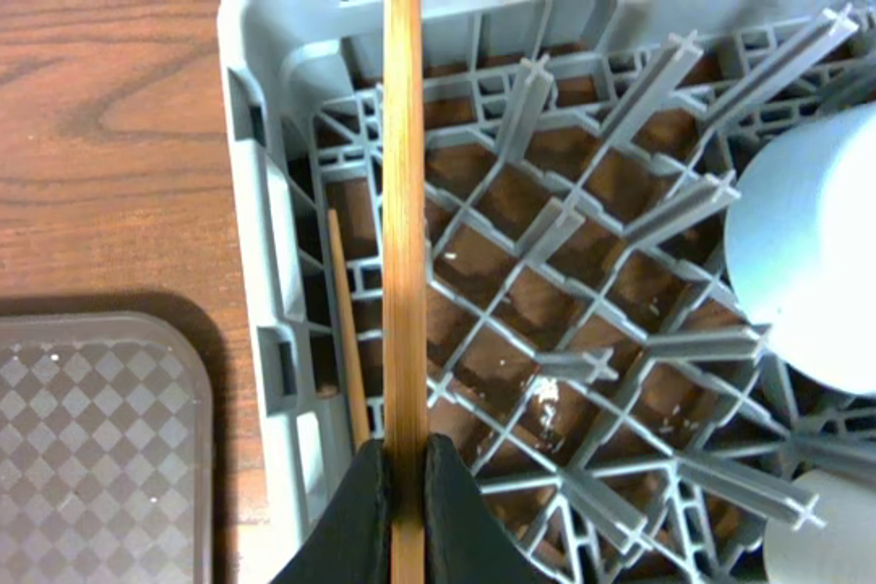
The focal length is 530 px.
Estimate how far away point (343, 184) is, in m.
0.273
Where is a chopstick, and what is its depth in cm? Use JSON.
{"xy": [401, 229], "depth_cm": 8.9}
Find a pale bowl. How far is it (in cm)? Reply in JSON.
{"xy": [831, 244], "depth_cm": 17.4}
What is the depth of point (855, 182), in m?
0.172
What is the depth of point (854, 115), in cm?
18.7
